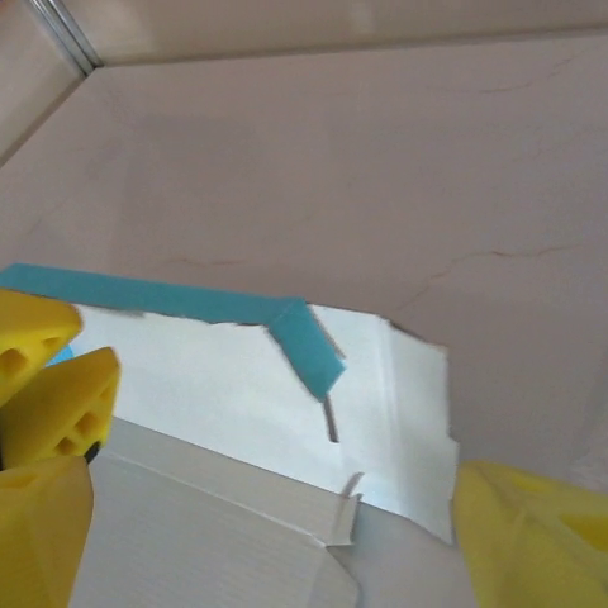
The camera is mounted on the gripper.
<question>what depth is the blue strip seen at (286, 317) at
Use centimetres. No need to be exact.</question>
<answer>18 cm</answer>
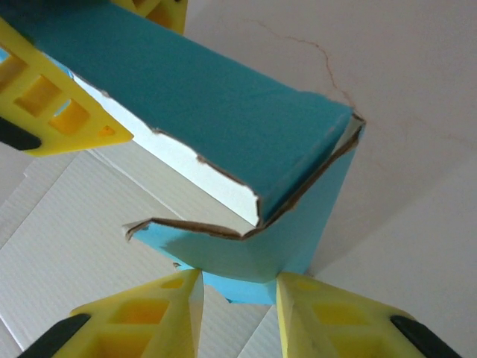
<question>what depth is the paper box seen at (267, 147) at
Use centimetres. No need to be exact.</question>
<answer>5 cm</answer>
